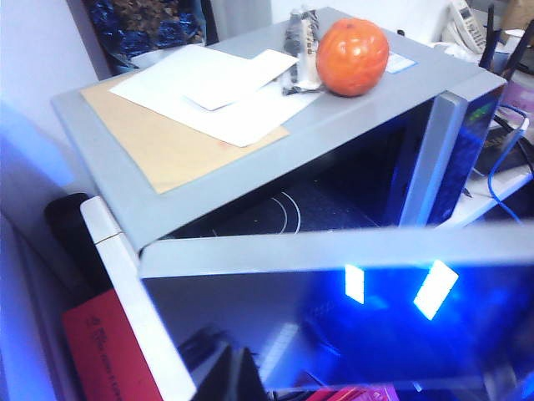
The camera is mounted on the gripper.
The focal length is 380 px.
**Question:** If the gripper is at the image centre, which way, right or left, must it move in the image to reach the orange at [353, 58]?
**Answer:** right

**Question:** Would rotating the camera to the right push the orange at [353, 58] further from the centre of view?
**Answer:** no

